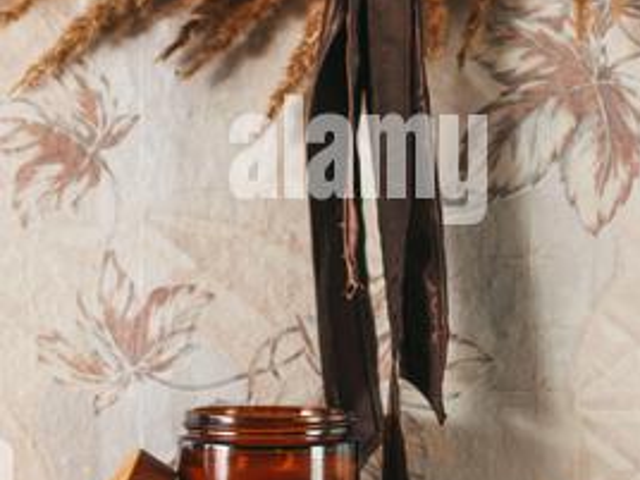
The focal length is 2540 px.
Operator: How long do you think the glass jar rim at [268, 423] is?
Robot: 8 cm
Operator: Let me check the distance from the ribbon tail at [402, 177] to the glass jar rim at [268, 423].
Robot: 15 cm
